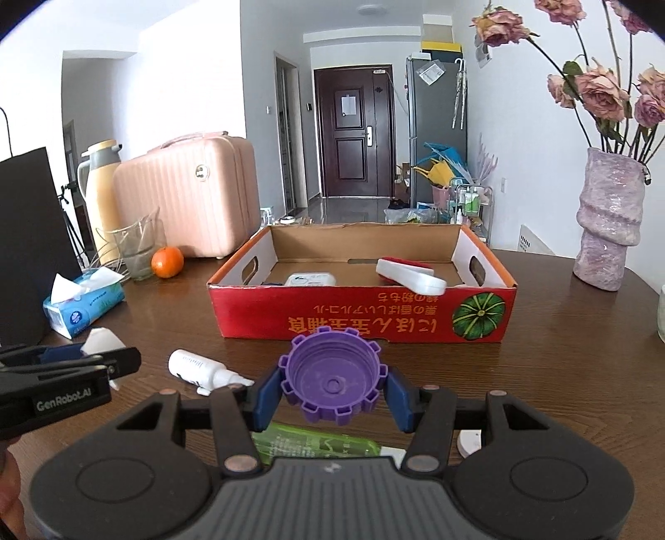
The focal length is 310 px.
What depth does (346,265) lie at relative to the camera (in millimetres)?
514

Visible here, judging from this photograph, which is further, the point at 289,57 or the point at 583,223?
the point at 289,57

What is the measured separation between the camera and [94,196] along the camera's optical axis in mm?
546

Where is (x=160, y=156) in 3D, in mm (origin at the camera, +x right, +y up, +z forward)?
(-325, 270, 469)

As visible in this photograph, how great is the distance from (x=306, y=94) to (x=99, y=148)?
13.510ft

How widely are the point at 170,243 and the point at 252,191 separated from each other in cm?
20.0

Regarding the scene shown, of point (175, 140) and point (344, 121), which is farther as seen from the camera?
point (344, 121)

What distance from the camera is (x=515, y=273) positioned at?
462 millimetres

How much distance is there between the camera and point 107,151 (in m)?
0.532

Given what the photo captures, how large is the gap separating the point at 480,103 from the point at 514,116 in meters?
0.852

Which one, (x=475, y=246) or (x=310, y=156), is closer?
(x=475, y=246)

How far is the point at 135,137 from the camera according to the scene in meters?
2.578

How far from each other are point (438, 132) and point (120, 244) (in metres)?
2.857

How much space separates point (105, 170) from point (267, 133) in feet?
9.044

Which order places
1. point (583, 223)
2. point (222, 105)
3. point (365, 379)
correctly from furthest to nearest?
point (222, 105)
point (583, 223)
point (365, 379)

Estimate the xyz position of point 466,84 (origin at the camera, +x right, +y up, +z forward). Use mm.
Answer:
(1216, 1986, 2137)

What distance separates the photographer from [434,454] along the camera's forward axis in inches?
2.34

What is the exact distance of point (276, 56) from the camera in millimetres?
2672

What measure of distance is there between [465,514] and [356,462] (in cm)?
2.5

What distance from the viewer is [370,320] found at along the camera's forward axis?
0.312 meters

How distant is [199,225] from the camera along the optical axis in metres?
0.532

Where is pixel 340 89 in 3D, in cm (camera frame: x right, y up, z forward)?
(9.6, 315.7, 386.1)

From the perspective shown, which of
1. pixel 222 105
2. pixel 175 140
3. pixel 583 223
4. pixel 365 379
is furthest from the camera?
pixel 222 105
